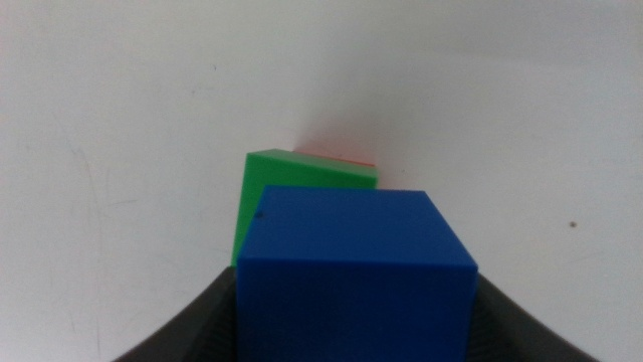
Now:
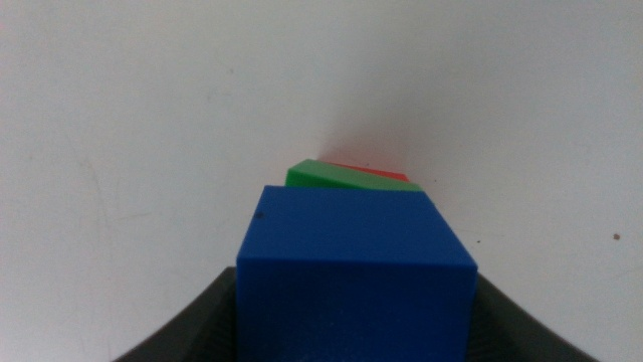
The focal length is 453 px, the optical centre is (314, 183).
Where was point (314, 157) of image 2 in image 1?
[291, 148]
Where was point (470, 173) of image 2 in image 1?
[436, 164]
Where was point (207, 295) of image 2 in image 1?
on the gripper
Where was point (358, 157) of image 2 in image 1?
[331, 148]
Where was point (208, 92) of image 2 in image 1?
[193, 86]
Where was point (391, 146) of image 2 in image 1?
[362, 138]
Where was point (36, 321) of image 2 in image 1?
[31, 300]
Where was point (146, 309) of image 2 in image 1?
[133, 290]
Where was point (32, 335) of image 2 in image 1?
[27, 314]
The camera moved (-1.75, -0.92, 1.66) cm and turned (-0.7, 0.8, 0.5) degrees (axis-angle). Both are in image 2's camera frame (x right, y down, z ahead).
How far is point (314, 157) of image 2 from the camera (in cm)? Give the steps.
In image 1: (291, 148)
Lens distortion: small
Corrected for the turn = (291, 148) rotated by (0.7, -0.8, -0.5) degrees = (284, 143)
Shift in x = 284 − 314 = -30 px
Pixels from centre = 284 − 314 = -30 px
Depth = (focal length × move right − pixels from centre × move ahead) ÷ shift = (453 × (-1.75) − (-30) × 1.66) ÷ (-30) = (-792.75 − (-49.8)) ÷ (-30) = -742.95 ÷ (-30) = 24.8 cm
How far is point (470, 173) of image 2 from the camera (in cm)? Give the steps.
In image 1: (436, 164)
Lens distortion: small
Corrected for the turn = (436, 164) rotated by (0.7, -0.8, -0.5) degrees = (429, 157)
Shift in x = 429 − 470 = -41 px
Pixels from centre = 429 − 314 = 115 px
Depth = (focal length × move right − pixels from centre × move ahead) ÷ shift = (453 × (-1.75) − 115 × 1.66) ÷ (-41) = (-792.75 − 190.9) ÷ (-41) = -983.65 ÷ (-41) = 24.0 cm
